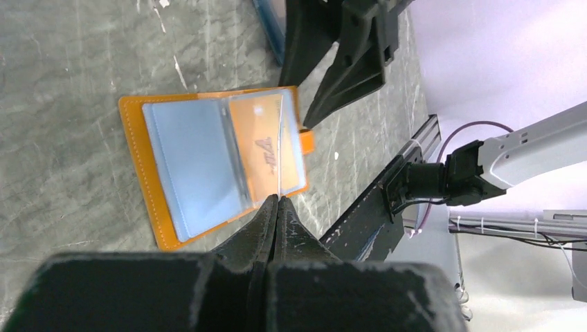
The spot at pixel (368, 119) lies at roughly 45.2cm from the camera.
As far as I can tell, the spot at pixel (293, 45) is 24.7cm from the camera.
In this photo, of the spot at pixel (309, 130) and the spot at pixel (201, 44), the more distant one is the spot at pixel (309, 130).
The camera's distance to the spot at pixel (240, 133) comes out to 24.5cm.
